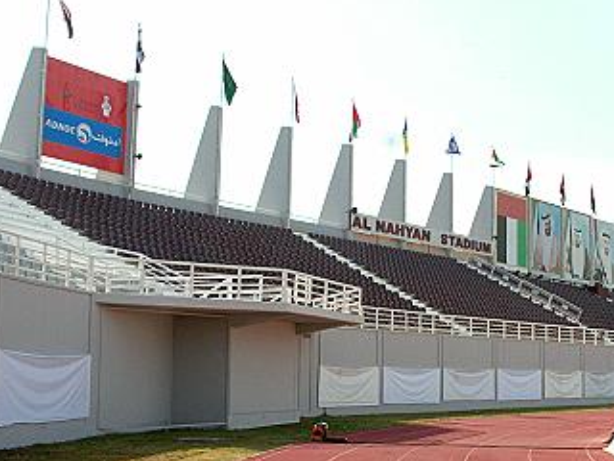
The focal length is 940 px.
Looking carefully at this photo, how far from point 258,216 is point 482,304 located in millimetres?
14132

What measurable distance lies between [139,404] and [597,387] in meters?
34.4

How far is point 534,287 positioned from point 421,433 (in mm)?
37906

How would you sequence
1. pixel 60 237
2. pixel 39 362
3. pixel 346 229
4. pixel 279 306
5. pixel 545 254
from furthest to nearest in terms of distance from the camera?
pixel 545 254 > pixel 346 229 > pixel 60 237 > pixel 279 306 > pixel 39 362

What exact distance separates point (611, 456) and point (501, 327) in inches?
948

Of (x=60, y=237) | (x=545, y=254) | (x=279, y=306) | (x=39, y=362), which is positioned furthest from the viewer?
(x=545, y=254)

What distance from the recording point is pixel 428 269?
191ft

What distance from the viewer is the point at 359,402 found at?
36.4 metres

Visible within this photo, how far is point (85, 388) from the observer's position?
78.2 feet

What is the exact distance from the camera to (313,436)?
2581cm

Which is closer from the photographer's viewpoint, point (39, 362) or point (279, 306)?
point (39, 362)

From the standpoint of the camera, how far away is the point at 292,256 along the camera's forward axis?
48165 millimetres

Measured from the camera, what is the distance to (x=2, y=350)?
2018cm

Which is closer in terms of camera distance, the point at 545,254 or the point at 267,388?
the point at 267,388

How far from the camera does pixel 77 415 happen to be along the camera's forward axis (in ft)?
76.8

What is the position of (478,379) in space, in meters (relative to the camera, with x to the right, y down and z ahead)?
(8.08, 7.00, 43.73)

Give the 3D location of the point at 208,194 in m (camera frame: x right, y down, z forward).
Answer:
(-5.19, -1.86, 50.75)

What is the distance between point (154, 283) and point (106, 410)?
4049 millimetres

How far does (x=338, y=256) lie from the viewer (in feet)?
172

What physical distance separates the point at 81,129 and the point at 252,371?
19298 mm

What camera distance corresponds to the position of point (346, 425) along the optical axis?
31115 mm

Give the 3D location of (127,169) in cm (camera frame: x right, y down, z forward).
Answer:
(-845, -283, 4575)
